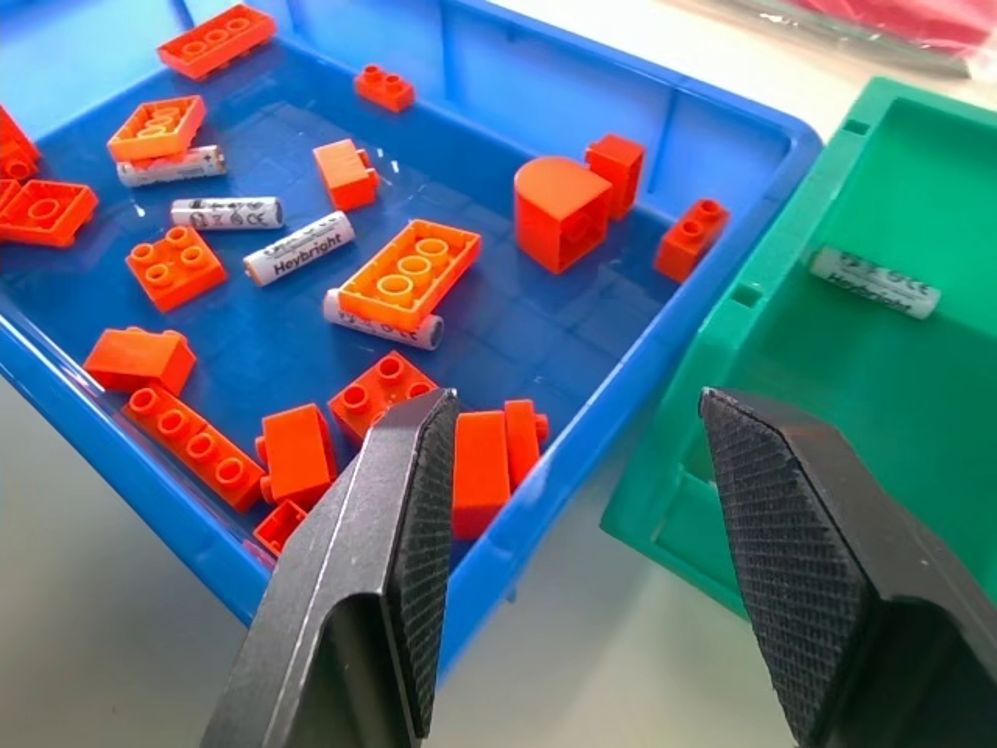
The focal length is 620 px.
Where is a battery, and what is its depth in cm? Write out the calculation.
Position in the image: (298, 246)
Endpoints: (248, 275), (350, 223)
Size in the image = √((350 − 248)² + (275 − 223)²) = 114 px
Actual size ≈ 4.9 cm
Depth = focal length × actual size / size in the image = 620 × 4.9 / 114 = 26.6 cm
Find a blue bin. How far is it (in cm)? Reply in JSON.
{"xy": [655, 94], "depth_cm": 24.0}
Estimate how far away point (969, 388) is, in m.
0.228
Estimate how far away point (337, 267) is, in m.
0.265
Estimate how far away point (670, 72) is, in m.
0.233
